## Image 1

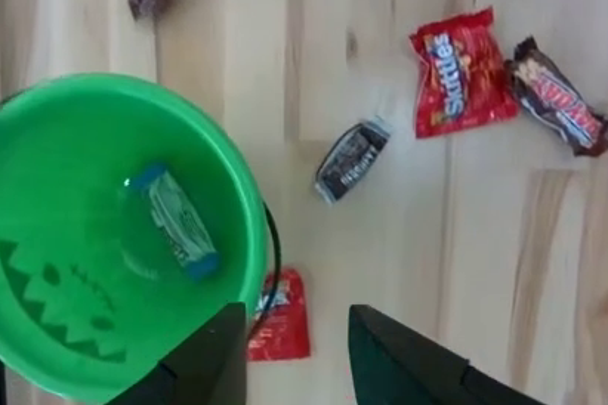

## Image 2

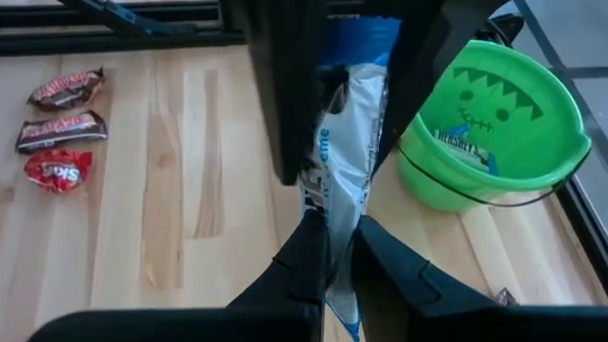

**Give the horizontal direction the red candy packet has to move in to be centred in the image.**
right

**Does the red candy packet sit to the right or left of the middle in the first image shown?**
right

